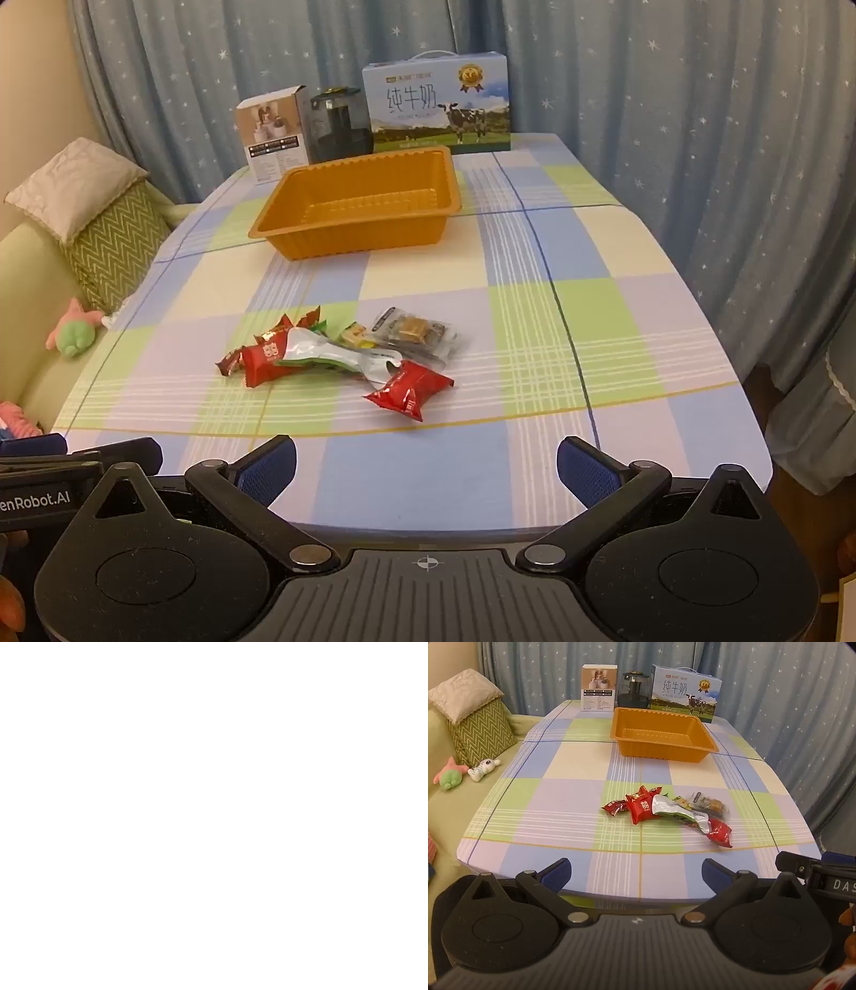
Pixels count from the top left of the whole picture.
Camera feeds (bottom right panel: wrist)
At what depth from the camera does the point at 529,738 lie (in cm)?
53.1

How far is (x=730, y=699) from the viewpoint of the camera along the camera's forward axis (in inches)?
32.45

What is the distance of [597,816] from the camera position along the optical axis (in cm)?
35.8

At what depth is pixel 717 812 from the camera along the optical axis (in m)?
0.366

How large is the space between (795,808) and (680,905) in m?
0.454

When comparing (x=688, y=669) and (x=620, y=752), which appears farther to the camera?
(x=688, y=669)

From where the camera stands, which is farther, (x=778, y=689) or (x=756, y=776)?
(x=778, y=689)

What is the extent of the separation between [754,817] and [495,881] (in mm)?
468

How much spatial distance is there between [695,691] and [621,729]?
0.362 meters

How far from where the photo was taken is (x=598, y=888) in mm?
267

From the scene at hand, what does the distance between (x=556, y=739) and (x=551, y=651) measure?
841mm

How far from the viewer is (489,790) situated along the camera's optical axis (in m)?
0.802

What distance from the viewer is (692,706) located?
0.709 meters

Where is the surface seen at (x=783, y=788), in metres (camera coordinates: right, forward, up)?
(0.457, 0.499, 0.071)

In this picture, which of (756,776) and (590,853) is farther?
(756,776)

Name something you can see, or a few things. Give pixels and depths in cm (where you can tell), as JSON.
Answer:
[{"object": "brown biscuit", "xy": [709, 804], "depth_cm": 37.1}, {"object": "milk carton box", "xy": [684, 693], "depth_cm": 67.1}, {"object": "white product box", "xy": [598, 687], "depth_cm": 64.4}, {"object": "silver-green pouch", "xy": [669, 809], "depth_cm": 34.9}, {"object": "dark glass jar", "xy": [634, 690]}, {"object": "orange plastic tray", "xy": [663, 736], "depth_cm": 59.4}]

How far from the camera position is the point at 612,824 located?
0.350 meters

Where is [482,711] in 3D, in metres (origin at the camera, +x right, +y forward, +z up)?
(-0.929, 0.818, 0.602)
